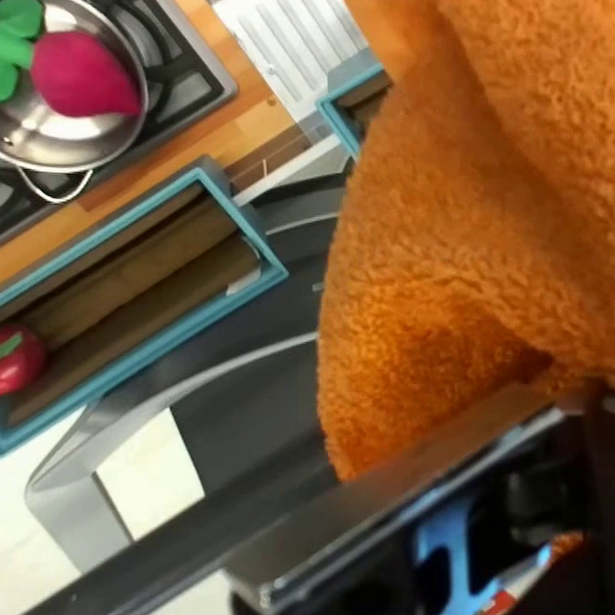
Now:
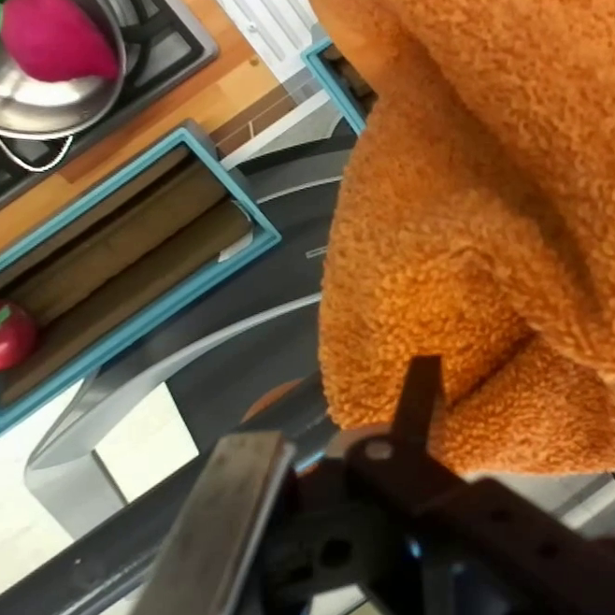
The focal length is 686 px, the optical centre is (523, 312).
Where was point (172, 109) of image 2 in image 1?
[189, 145]
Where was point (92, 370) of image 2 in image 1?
[96, 396]
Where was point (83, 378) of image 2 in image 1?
[87, 403]
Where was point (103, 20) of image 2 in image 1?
[128, 60]
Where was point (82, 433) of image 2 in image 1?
[86, 455]
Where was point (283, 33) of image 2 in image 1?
[301, 75]
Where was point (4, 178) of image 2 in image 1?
[24, 205]
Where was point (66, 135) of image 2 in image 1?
[87, 169]
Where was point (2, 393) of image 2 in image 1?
[8, 416]
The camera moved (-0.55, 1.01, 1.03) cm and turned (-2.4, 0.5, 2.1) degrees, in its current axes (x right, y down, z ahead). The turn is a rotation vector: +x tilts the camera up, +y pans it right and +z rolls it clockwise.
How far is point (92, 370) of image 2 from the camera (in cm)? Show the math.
In image 1: (96, 396)
Lens distortion: small
With the camera's turn undone = (96, 396) rotated by (2.4, -0.5, -2.1) degrees = (93, 383)
Disparity in y = 383 - 370 = 13 px
Pixels from centre = 383 - 312 = 71 px
Depth = (focal length × move down - pixels from centre × move ahead) / disparity = (686 × 1.01 - 71 × 1.03) / 13 = (692.86 - 73.13) / 13 = 619.73 / 13 = 47.7 cm
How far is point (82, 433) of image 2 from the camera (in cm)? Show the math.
In image 1: (86, 455)
Lens distortion: small
With the camera's turn undone = (86, 455) rotated by (2.4, -0.5, -2.1) degrees = (86, 442)
Disparity in y = 442 - 433 = 9 px, too small to triangulate
Estimated depth ≈ 50.5 cm
